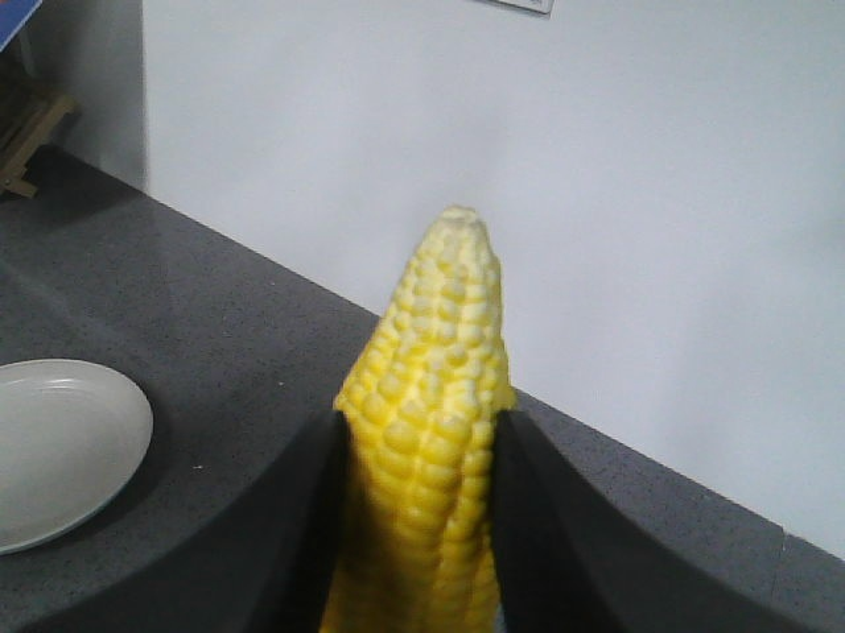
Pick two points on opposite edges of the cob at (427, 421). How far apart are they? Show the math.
Real span ≈ 2.4 cm
Opposite edges: (347, 417), (493, 426)
Apparent span = √((493 - 347)² + (426 - 417)²) = 146 px
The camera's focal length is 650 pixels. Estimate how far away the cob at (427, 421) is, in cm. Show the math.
Depth = focal length · real span / apparent span = 650 · 2.4 / 146 = 10.7 cm
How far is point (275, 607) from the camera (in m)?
0.064
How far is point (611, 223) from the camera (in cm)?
60.5
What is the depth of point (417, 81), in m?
0.669
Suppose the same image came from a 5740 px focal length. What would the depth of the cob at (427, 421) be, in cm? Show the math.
Depth = focal length · real span / apparent span = 5740 · 2.4 / 146 = 94.4 cm
